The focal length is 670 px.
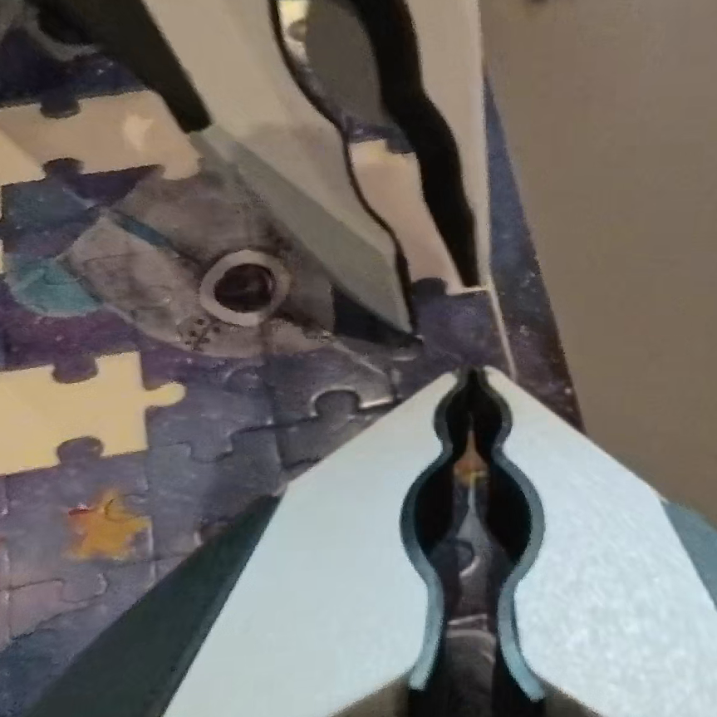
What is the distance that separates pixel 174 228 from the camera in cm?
19.8

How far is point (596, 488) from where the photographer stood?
0.299 ft

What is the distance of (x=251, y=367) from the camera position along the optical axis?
179mm

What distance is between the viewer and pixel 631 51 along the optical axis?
21.0 cm

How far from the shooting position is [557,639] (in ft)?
0.225

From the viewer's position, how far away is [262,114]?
14.0 centimetres
